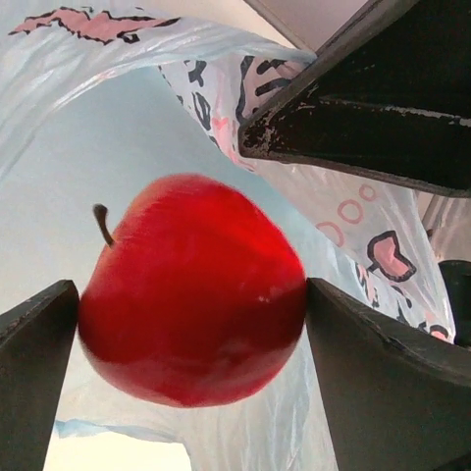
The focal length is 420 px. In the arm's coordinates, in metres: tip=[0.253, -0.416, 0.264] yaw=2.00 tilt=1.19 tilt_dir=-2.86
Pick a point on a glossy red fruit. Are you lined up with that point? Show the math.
Glossy red fruit: at (193, 289)
Where the gripper would land if lowered straight down: (190, 290)
Error right in the picture: about -0.009 m
Error up in the picture: about -0.006 m
Picture right, in the arm's axes = (cos(yaw), sin(yaw)) = (cos(2.00), sin(2.00)) = (-0.416, 0.909)
Picture up, in the arm's axes = (-sin(yaw), cos(yaw)) = (-0.909, -0.416)
Move = error right * picture right + error up * picture up = -0.009 * (-0.416, 0.909) + (-0.006) * (-0.909, -0.416) = (0.009, -0.006) m
New position = tip + move = (0.253, -0.416) + (0.009, -0.006) = (0.262, -0.422) m
Distance to move = sqrt(0.009^2 + (-0.006)^2) = 0.011 m
Lined up (within 0.02 m)? 0.011 < 0.02, so yes
